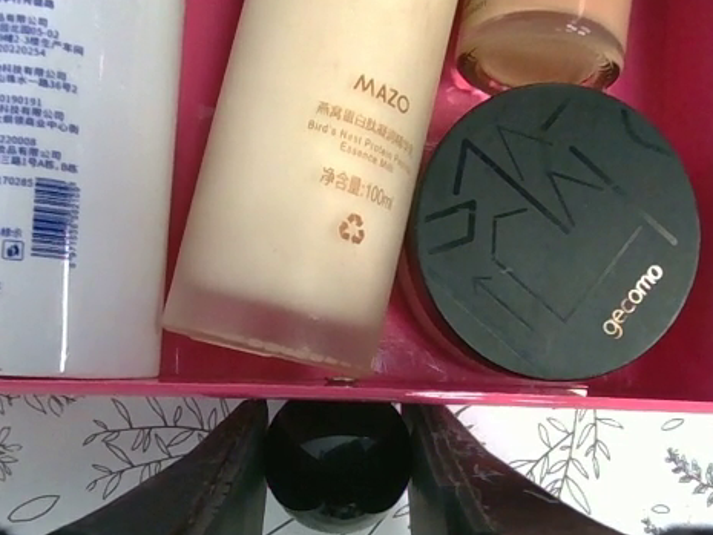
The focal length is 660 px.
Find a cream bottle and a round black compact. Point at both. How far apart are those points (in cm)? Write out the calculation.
Cream bottle: at (282, 278), depth ≈ 12.1 cm
Round black compact: at (554, 238), depth ≈ 13.3 cm
Difference in the image plane ≈ 5.4 cm
Depth difference = 13.3 - 12.1 = 1.2 cm
Total distance = sqrt(difference in the image plane^2 + depth difference^2) = sqrt(5.4^2 + 1.2^2) = 5.5 cm
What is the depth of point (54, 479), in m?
0.150
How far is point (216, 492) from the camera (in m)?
0.089
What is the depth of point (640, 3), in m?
0.163
